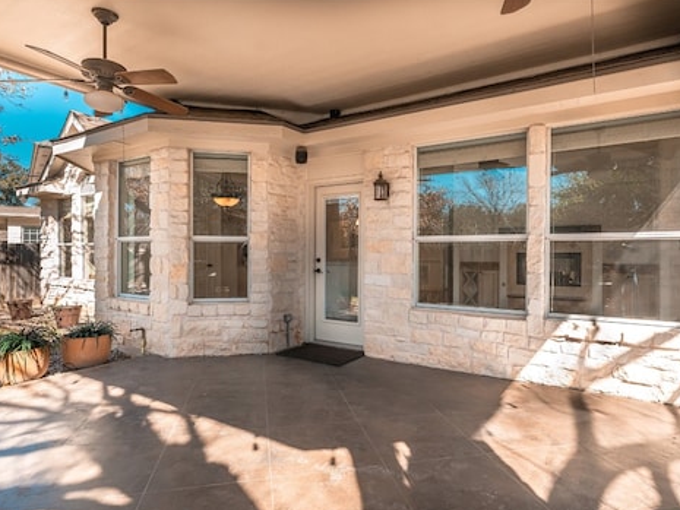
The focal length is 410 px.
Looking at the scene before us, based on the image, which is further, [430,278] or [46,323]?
[46,323]

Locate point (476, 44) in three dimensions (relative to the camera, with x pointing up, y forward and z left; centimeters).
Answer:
(189, 367, -122)

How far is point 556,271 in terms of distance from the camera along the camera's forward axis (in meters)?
3.93

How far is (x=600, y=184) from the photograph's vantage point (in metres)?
3.74

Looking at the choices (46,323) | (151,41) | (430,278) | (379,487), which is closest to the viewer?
(379,487)

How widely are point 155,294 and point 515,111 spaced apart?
439cm

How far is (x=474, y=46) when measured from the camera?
370cm

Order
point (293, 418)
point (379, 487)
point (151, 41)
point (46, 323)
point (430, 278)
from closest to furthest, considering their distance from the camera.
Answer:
point (379, 487), point (293, 418), point (151, 41), point (430, 278), point (46, 323)

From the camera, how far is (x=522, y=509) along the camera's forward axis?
6.59 ft

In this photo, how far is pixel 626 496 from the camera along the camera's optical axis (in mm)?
2118

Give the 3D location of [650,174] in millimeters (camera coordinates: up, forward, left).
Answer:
(706, 3563, -2728)

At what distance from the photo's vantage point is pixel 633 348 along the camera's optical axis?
3.52m

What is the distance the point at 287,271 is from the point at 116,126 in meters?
2.61

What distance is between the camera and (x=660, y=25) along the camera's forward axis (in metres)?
3.37

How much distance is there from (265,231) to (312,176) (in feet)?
3.35

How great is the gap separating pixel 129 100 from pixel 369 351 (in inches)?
146

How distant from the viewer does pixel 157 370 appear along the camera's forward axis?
4338 millimetres

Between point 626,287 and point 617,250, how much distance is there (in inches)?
13.4

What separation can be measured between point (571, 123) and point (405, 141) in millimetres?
1627

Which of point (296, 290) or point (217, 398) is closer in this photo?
point (217, 398)

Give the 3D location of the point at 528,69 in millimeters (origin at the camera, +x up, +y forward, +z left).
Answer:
(1912, 4196, -1945)

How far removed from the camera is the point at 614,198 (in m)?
3.69

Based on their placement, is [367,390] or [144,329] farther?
[144,329]
